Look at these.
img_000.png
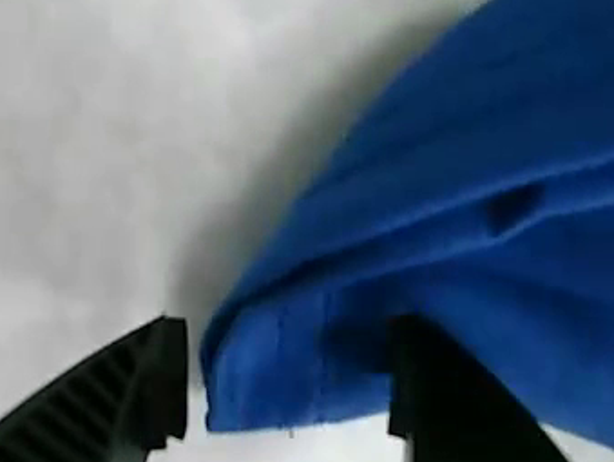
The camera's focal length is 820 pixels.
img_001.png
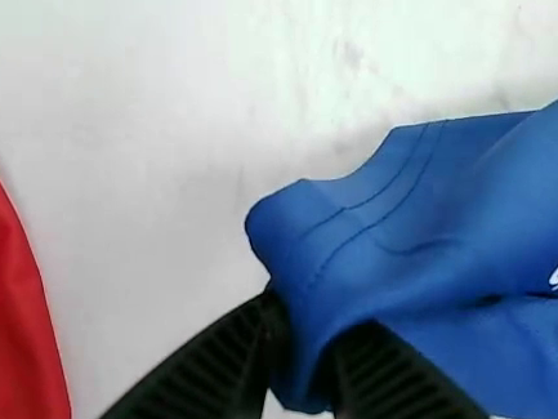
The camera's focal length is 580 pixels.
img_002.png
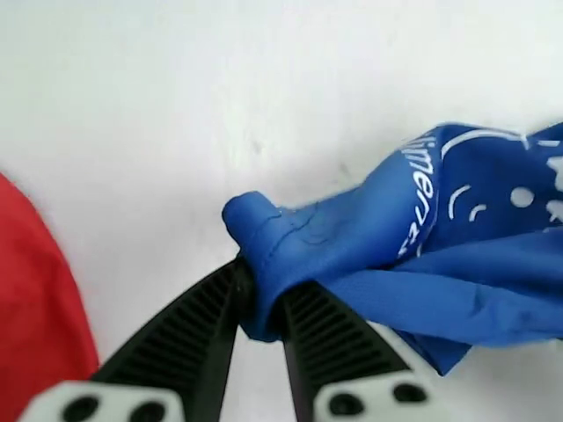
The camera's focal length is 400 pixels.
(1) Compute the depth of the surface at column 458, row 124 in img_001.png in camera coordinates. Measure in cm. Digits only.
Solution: 19.8
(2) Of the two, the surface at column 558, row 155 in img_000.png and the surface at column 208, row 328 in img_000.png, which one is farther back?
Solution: surface at column 208, row 328 in img_000.png
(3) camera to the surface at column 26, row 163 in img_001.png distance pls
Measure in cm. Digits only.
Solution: 27.6
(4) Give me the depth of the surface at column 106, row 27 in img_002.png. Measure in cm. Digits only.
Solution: 34.6
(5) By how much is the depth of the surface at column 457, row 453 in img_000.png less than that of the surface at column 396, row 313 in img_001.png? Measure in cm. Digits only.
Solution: 2.6
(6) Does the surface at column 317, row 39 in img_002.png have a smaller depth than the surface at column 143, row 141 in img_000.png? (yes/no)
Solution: No
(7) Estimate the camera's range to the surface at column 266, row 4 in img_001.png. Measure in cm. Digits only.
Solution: 26.1
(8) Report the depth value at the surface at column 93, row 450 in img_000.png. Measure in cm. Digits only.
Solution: 10.0
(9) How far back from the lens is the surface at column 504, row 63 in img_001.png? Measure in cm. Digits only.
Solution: 22.4
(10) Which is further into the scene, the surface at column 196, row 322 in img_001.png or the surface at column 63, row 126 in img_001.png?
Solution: surface at column 63, row 126 in img_001.png
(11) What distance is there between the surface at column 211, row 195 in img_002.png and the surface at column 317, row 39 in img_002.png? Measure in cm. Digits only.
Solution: 14.3
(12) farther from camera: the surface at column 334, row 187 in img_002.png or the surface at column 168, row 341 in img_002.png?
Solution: surface at column 334, row 187 in img_002.png
